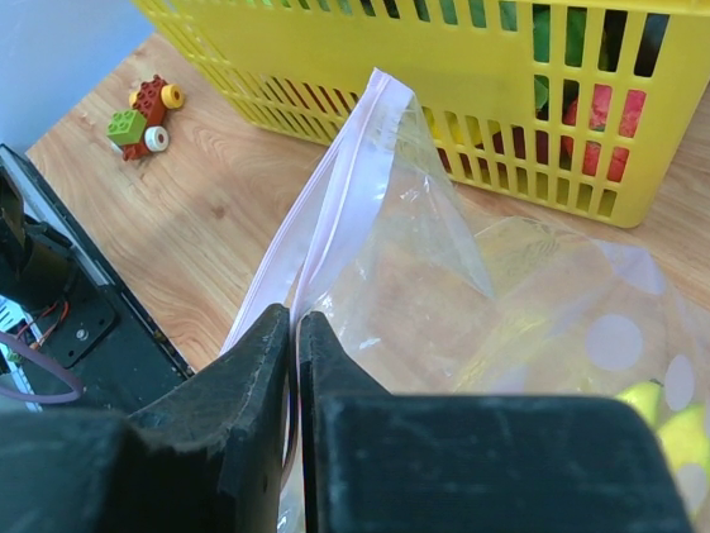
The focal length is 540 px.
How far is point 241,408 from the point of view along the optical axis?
81mm

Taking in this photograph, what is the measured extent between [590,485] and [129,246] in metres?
0.571

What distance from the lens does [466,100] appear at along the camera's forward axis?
13.03 inches

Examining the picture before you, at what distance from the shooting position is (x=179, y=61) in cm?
67.0

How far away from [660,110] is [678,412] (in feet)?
0.581

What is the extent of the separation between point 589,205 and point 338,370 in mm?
332

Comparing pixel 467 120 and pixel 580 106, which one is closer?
pixel 580 106

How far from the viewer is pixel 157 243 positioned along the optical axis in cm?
53.5

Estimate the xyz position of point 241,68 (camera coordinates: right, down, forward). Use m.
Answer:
(-0.094, -0.162, 0.436)

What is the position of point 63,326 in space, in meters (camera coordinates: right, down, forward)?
(-0.285, 0.058, 0.511)

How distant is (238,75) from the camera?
45.0cm

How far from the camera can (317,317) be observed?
0.136 meters

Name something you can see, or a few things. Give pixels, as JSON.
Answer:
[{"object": "clear dotted zip-top bag", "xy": [570, 319]}]

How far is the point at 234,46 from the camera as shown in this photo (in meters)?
0.402

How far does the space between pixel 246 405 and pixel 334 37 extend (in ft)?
0.978

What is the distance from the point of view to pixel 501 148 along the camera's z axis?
14.69 inches

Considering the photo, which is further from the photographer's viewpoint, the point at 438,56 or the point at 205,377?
the point at 438,56

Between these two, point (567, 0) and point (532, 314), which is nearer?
point (567, 0)
